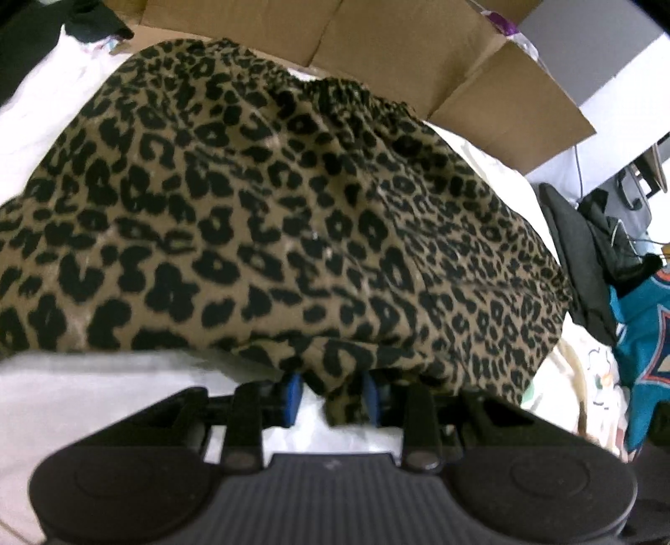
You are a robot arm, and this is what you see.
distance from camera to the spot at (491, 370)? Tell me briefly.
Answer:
Somewhere near 9.0 inches.
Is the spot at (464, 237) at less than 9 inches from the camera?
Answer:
No
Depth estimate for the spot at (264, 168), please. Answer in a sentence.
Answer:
I'd say 8.1 inches.
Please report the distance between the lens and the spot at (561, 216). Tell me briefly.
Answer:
Around 17.6 inches.
